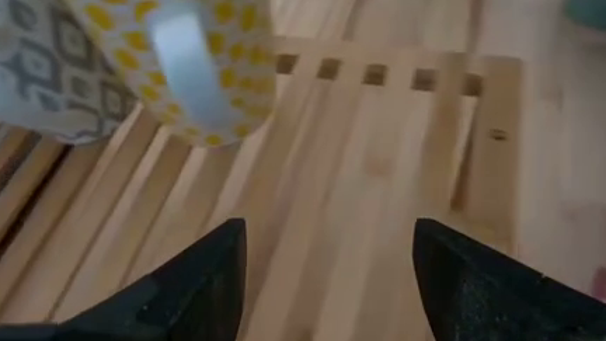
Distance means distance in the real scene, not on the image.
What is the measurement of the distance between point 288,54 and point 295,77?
0.020m

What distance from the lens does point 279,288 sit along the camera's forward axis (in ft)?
0.624

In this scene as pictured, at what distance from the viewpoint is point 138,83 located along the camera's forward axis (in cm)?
19.2

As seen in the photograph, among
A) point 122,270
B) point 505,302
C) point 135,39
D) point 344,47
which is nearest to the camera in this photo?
point 505,302

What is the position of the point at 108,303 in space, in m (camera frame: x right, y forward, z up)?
(-0.028, 0.065, -0.019)

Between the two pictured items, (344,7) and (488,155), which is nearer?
(488,155)

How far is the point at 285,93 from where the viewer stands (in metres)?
0.255

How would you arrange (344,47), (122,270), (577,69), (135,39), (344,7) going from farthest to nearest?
(344,7) → (577,69) → (344,47) → (122,270) → (135,39)

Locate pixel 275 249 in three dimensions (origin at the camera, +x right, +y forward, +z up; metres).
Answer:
(-0.012, 0.202, -0.035)

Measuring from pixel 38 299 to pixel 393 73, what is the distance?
21.1 cm

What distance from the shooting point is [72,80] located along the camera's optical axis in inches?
8.47

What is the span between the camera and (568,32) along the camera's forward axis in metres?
0.475

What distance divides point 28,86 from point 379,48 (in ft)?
0.601

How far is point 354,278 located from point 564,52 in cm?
40.1

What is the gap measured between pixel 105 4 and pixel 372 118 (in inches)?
5.37

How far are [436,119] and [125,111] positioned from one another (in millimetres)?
172

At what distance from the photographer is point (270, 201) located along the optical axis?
21.7 cm

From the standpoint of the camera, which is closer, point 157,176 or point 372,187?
point 372,187

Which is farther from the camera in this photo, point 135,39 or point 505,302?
point 135,39

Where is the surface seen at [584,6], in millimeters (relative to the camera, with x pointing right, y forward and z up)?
(287, 461, 167)

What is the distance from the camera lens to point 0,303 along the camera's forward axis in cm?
20.8

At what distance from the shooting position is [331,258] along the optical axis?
0.642 feet

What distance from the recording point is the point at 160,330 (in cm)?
5.8
